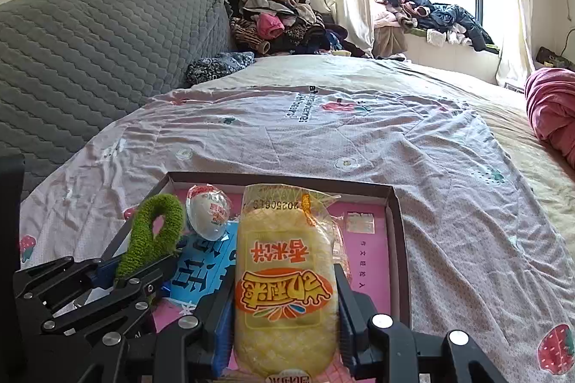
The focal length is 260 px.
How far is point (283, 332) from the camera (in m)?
0.084
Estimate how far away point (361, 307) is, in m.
0.085
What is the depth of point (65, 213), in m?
0.341
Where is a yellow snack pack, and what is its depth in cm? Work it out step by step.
Pixel: (284, 294)
Endpoints: (235, 283), (335, 284)
Apparent size = sqrt((335 - 235)^2 + (284 - 283)^2) = 100 px
Physical size: about 3.8 cm
Distance = focal length * physical size / apparent size = 260 * 3.8 / 100 = 9.9 cm
